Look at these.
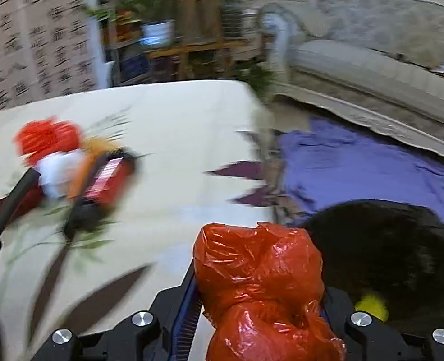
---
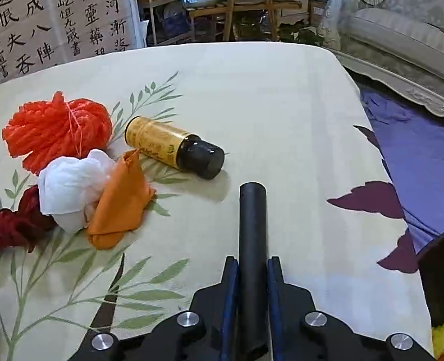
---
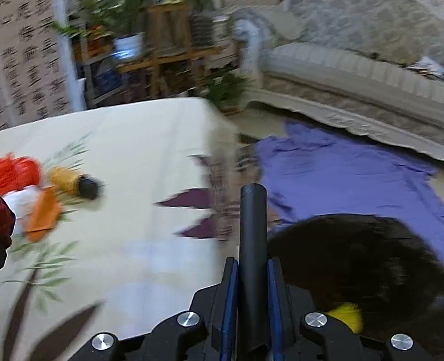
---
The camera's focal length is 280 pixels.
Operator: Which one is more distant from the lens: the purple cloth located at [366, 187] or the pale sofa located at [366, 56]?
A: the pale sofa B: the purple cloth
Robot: A
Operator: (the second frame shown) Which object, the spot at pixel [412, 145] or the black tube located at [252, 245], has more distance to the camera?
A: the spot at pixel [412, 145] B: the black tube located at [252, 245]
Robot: A
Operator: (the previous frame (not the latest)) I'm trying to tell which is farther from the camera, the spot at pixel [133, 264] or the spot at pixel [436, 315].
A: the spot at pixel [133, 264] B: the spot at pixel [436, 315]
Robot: B
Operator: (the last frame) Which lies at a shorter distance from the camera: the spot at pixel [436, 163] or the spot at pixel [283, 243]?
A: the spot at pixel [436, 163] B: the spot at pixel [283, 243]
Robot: B
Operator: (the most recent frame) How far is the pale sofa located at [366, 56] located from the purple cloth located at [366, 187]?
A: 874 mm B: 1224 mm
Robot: A
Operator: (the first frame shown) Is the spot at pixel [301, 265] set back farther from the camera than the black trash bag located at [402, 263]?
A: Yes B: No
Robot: B
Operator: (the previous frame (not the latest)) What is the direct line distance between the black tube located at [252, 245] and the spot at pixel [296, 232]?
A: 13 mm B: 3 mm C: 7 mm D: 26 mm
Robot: D
